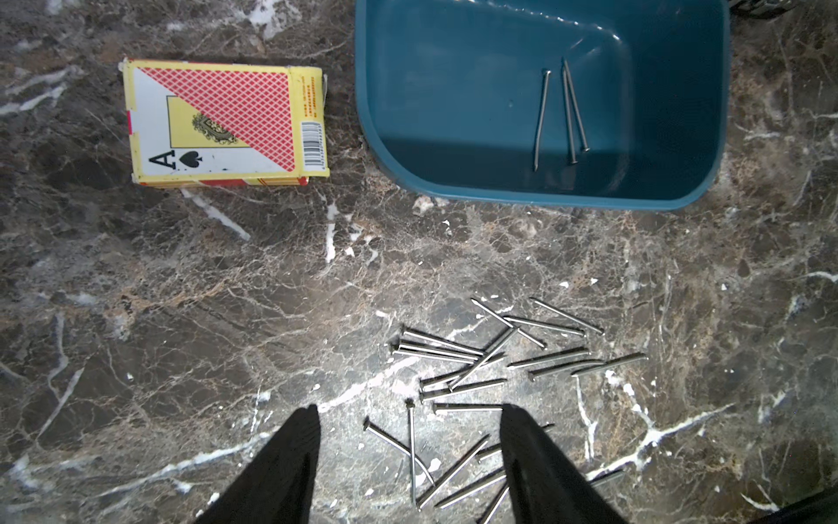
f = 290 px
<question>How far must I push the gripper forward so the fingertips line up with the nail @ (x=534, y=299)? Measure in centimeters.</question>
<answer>about 13.8 cm</answer>
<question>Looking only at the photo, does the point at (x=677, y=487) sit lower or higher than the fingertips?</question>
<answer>lower</answer>
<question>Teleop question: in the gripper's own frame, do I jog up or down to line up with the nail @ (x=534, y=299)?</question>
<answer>down</answer>
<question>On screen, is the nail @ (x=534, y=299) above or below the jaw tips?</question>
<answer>above</answer>
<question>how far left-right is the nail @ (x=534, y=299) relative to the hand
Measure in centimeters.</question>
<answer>10.0 cm to the right</answer>
